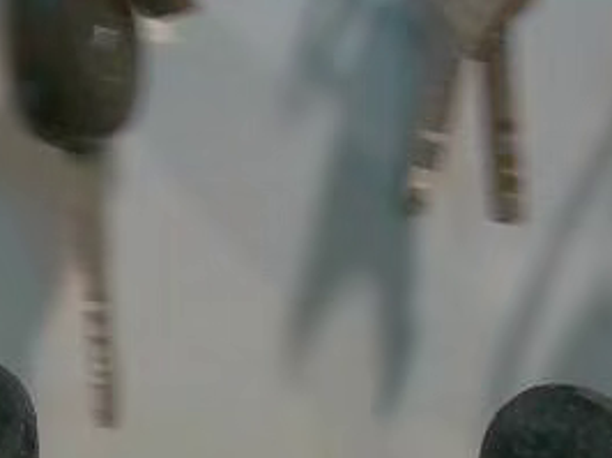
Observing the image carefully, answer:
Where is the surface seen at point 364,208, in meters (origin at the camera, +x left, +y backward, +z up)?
(-0.011, -0.184, 0.003)

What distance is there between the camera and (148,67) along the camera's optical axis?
0.548ft

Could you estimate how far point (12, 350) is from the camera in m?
0.172

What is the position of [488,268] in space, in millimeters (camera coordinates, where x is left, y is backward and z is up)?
(-36, -193, -8)

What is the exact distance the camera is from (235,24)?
17.0cm

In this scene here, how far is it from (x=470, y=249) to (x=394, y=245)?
0.052 ft

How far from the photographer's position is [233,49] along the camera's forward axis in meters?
0.170

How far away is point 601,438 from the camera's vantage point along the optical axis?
8.7 centimetres

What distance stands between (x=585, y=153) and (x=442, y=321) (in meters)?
0.042

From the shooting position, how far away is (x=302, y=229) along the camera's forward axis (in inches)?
7.14

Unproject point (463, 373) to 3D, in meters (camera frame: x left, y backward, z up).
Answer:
(-0.033, -0.198, -0.031)

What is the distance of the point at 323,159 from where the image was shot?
7.05 inches

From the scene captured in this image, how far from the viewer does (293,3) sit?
17.1 centimetres

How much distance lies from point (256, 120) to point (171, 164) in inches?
0.68

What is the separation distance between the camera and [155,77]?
0.168 m
